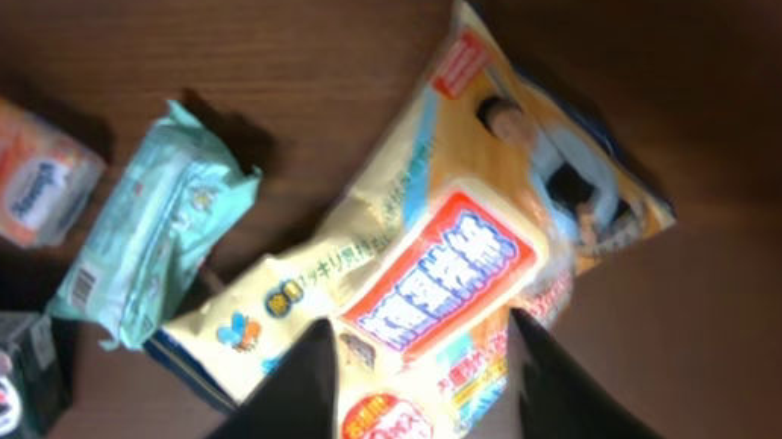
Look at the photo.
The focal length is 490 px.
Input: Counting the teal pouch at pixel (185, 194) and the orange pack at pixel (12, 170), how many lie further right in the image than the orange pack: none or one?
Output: One.
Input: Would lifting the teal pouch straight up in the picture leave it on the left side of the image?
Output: Yes.
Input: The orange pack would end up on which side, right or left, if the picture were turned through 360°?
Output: Left.
